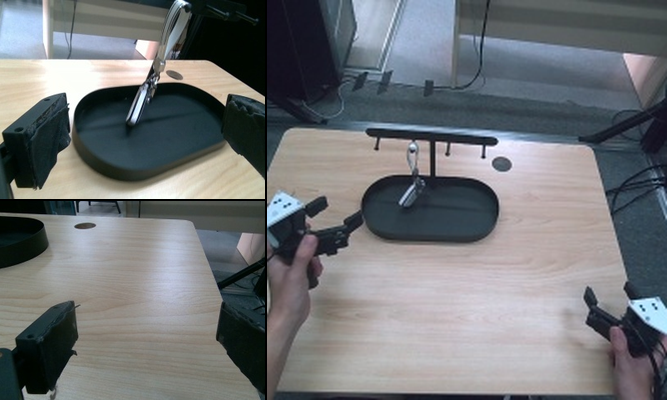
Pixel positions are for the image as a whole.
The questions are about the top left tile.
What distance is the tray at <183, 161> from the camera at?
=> Around 0.245 metres
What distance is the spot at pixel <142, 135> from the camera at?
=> Around 0.278 metres
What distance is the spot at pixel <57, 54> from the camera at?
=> Around 1.745 metres
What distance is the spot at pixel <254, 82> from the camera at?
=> Around 1.254 metres
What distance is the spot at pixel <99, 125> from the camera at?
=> Around 0.267 metres
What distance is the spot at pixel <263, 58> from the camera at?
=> Around 1.201 metres
